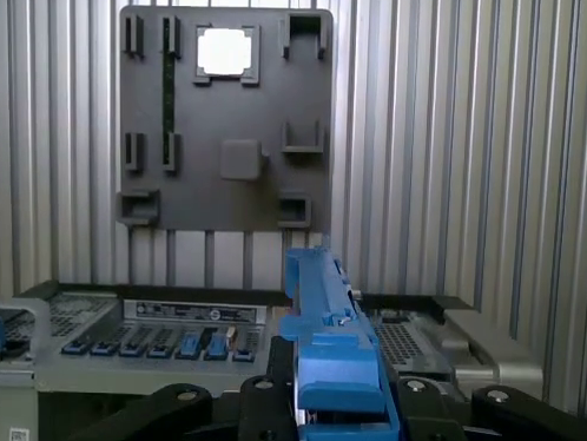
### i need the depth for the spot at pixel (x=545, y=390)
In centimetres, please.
Maybe 49.2 cm.

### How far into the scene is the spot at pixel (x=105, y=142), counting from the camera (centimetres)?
It's roughly 45.4 cm from the lens.

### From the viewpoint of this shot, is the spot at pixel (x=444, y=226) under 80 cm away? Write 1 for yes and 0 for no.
1

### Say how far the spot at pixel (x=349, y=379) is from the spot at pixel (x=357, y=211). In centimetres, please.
I'd say 37.3 cm.

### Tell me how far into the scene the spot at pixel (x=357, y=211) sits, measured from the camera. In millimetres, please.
Approximately 467 mm.

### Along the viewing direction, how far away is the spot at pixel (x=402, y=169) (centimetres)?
Roughly 46.3 cm from the viewpoint.

